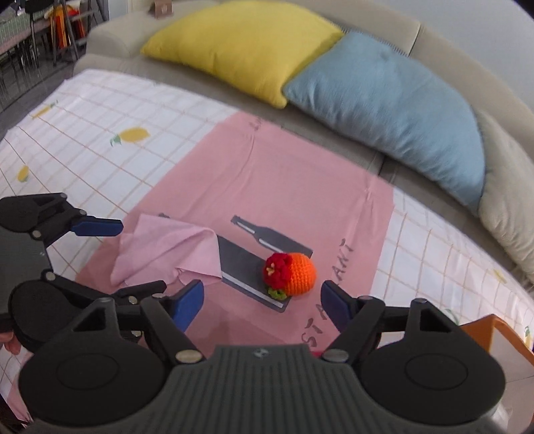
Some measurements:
### For a two-finger grasp, how wide is the crocheted ball?
Around 5.0 centimeters across.

### What is the distance between the camera and the crocheted ball?
Its depth is about 22.1 centimeters.

